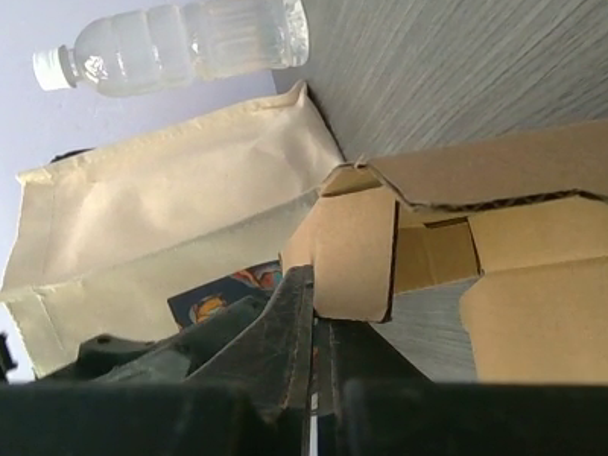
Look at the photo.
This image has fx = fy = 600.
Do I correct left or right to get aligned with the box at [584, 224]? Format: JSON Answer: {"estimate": "right"}
